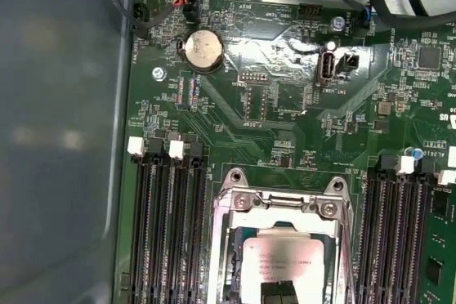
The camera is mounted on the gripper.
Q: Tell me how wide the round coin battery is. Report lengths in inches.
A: Around 0.8 inches.
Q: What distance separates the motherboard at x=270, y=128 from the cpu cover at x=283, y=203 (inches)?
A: Around 1.6 inches.
